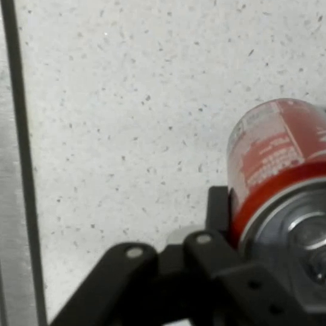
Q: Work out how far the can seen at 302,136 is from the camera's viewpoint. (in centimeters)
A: 15.0
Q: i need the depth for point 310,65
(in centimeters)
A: 23.2
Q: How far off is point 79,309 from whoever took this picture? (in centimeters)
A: 9.9
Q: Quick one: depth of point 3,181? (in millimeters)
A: 295
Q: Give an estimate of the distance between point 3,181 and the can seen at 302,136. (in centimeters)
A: 20.8
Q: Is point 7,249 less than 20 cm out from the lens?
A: no
